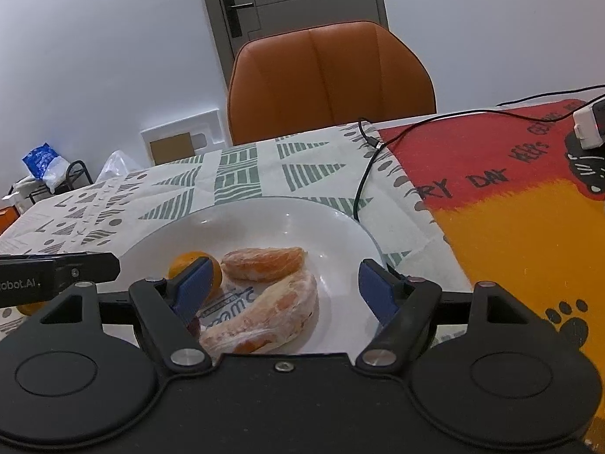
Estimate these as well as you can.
**Question:** For a 4 centimetres opening, is the peeled citrus segment near (254, 264) narrow enough?
**Answer:** Yes

**Question:** What's the real length of the peeled citrus segment near (254, 264), longest dimension? No need to be exact.
**Answer:** 6 centimetres

**Question:** Please tell me the depth of the white plate as seen from the camera. No need to be exact.
**Answer:** 23 centimetres

